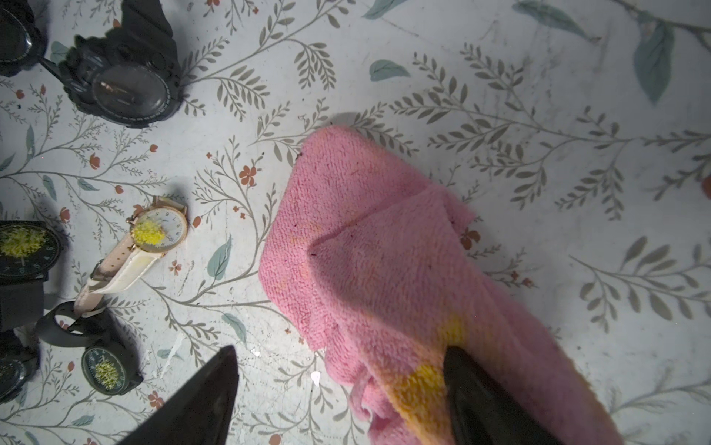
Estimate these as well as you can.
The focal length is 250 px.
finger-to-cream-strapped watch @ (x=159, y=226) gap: 5.9in
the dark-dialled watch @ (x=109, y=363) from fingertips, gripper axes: left: 7.0in / down: 3.4in / forward: 2.3in
